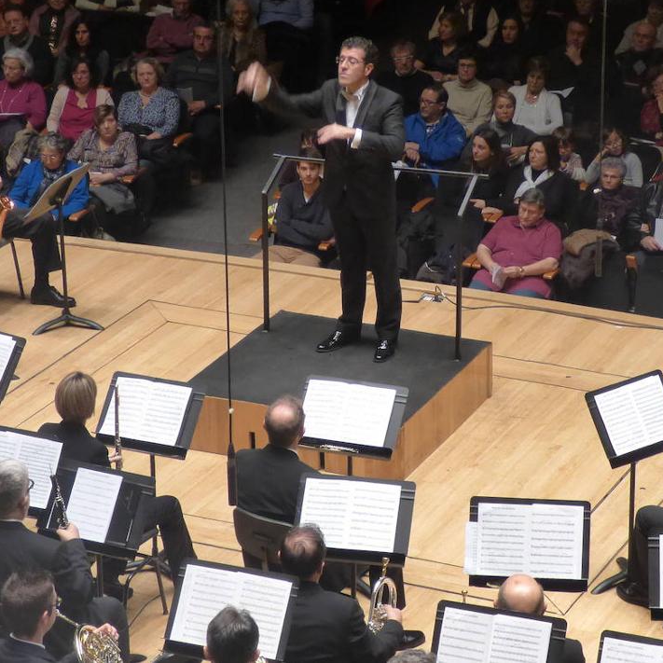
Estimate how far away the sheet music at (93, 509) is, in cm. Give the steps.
Edge pixels: (101, 471), (82, 538)
Actual size ≈ 22.3 cm
Size in pixels = √((101 - 82)² + (538 - 471)²) = 70 px
Focal length ≈ 3180 px
Depth = focal length × actual size / size in pixels = 3180 × 22.3 / 70 = 1013.1 cm
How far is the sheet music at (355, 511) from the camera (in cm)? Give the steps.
Edge pixels: (299, 514), (399, 514)
Actual size ≈ 31.1 cm
Size in pixels = 399 - 299 = 100 px
Depth = focal length × actual size / size in pixels = 3180 × 31.1 / 100 = 989.0 cm
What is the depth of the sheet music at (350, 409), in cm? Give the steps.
Edge pixels: (303, 400), (397, 400)
Actual size ≈ 33.2 cm
Size in pixels = 397 - 303 = 94 px
Depth = focal length × actual size / size in pixels = 3180 × 33.2 / 94 = 1123.1 cm
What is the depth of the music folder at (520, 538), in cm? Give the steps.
Edge pixels: (465, 544), (590, 544)
Actual size ≈ 37.9 cm
Size in pixels = 590 - 465 = 125 px
Depth = focal length × actual size / size in pixels = 3180 × 37.9 / 125 = 964.2 cm
